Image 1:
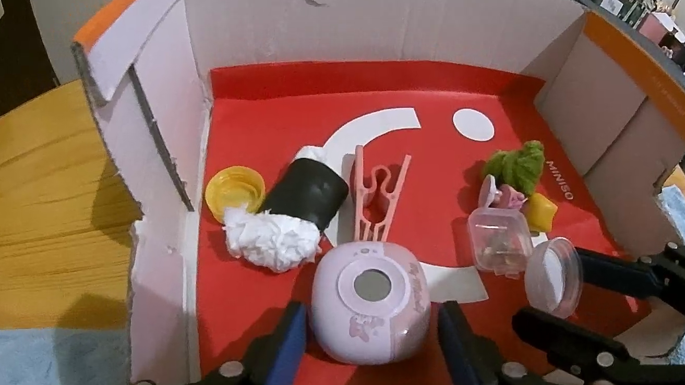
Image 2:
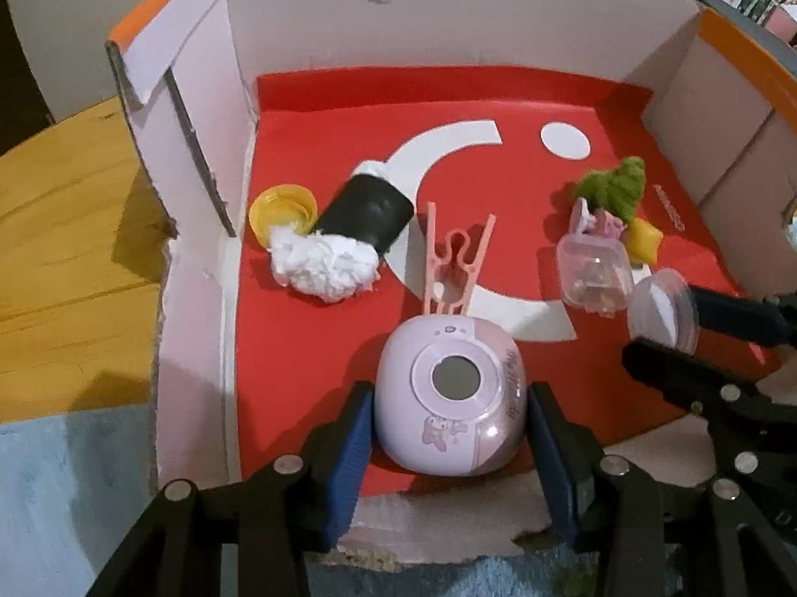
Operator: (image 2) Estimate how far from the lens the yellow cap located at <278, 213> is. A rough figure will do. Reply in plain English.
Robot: The camera sees the yellow cap located at <278, 213> at a depth of 0.15 m.
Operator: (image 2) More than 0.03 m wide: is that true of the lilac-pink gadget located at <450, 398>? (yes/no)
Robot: yes
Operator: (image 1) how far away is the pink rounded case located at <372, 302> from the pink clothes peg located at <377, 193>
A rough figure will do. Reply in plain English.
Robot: From the pink clothes peg located at <377, 193> to the pink rounded case located at <372, 302> it is 0.07 m.
